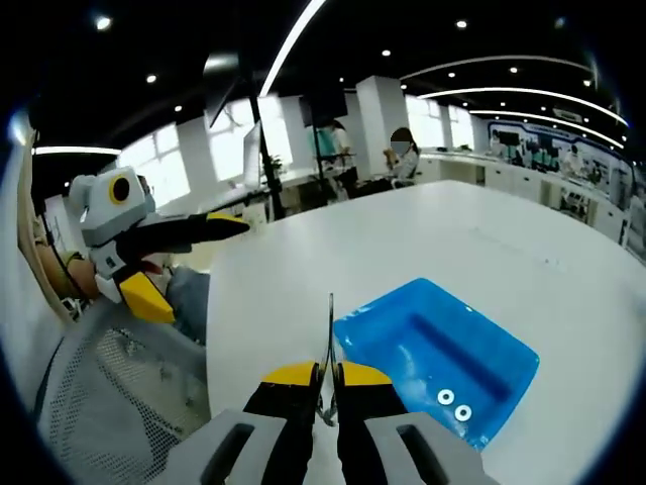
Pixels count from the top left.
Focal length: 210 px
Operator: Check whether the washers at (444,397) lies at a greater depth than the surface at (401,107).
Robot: nope
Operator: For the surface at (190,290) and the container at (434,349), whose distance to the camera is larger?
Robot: surface at (190,290)
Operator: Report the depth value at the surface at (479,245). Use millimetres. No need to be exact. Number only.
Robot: 359
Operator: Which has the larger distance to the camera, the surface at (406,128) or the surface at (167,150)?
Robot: surface at (167,150)
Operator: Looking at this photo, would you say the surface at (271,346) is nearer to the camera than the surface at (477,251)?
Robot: yep
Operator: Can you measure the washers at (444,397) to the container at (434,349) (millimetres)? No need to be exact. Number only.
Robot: 61
